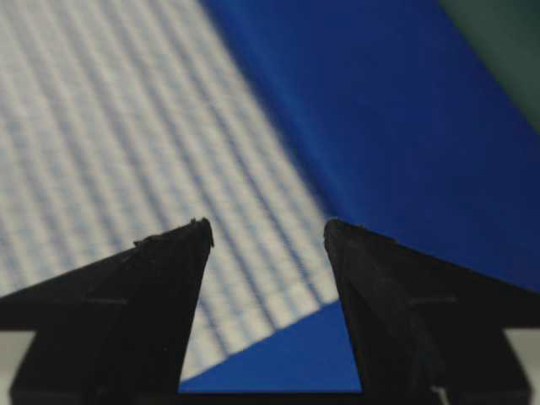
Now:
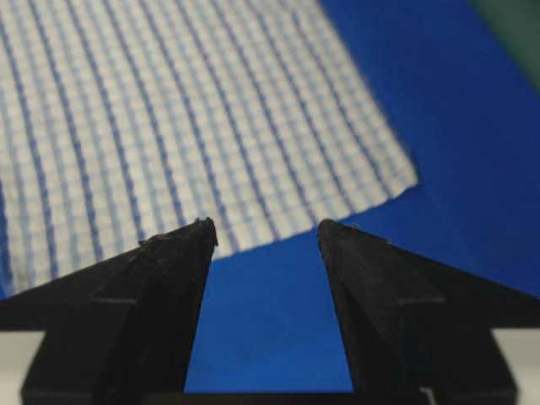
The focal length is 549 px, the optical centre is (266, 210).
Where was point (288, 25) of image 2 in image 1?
[218, 51]
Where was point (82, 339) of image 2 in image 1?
on the gripper
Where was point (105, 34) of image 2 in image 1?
out of view
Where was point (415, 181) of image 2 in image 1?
hidden
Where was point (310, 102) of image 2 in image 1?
[255, 157]
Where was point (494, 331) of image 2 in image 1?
on the gripper
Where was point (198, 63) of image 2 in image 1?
[110, 123]
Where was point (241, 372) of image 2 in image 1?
out of view
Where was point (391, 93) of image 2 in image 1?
[354, 128]
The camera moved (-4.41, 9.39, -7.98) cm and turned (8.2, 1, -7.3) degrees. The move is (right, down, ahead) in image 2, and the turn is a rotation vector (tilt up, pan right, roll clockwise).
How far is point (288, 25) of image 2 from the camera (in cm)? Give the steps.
In image 1: (218, 51)
Lens distortion: small
Corrected for the turn = (218, 51) rotated by (-8.2, -1, 7.3) degrees = (225, 128)
Disparity in y = 128 - 25 = 103 px
Pixels from centre = 128 - 210 = -82 px
Depth = (focal length * move down - pixels from centre * move ahead) / disparity = (549 * 9.39 - (-82) * (-7.98)) / 103 = (5155.11 - 654.36) / 103 = 4500.75 / 103 = 43.7 cm
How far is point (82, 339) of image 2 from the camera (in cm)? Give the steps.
In image 1: it moves with the camera, so can't triangulate
Depth by eye ≈ 7.6 cm
